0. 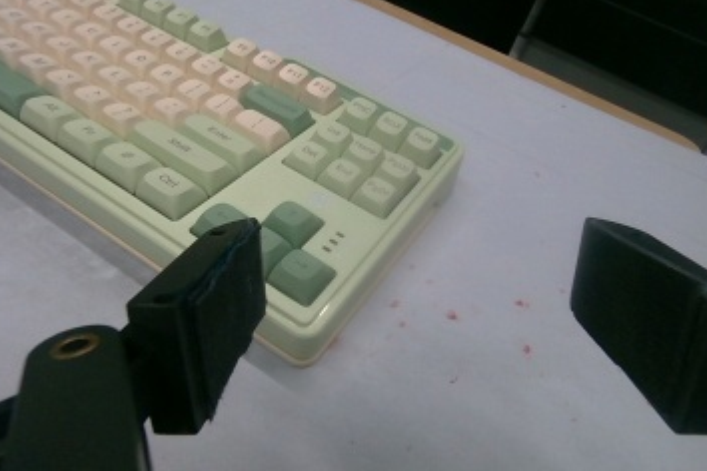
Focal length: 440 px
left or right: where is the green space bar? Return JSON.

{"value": "left"}

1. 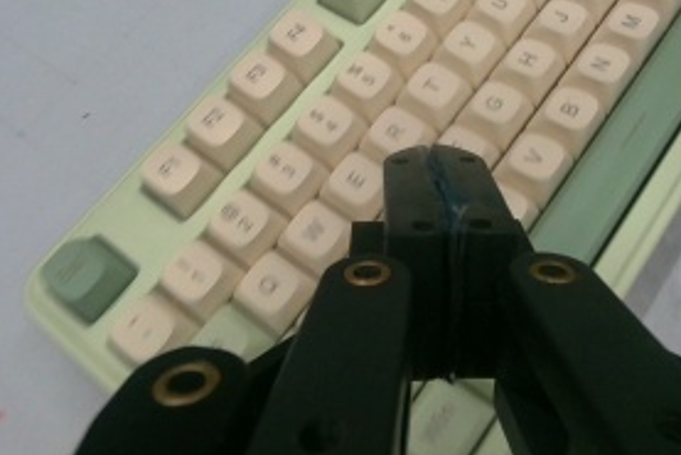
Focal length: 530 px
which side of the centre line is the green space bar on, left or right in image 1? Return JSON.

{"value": "right"}

